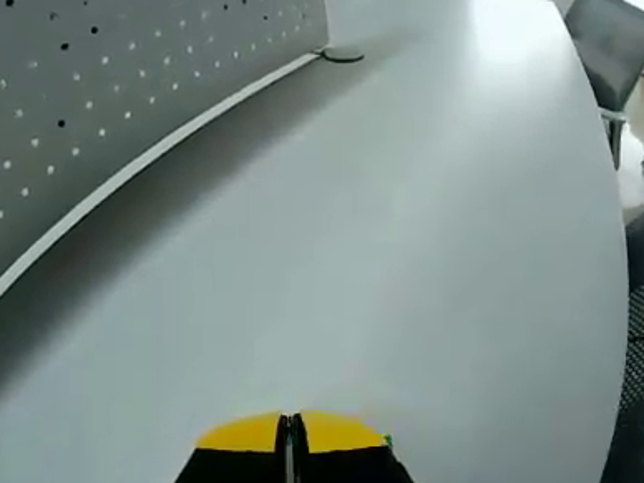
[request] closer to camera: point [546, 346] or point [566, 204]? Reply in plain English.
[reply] Point [546, 346] is in front.
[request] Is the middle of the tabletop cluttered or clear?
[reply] Clear, nothing on it
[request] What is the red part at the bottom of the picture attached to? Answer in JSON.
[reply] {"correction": "The part at the bottom is yellow, not red", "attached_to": "the black gripper"}
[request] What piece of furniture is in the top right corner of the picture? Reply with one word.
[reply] Chair
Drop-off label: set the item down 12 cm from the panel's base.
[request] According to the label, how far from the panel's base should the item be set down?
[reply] The item should be set down 12 cm from the panel's base.
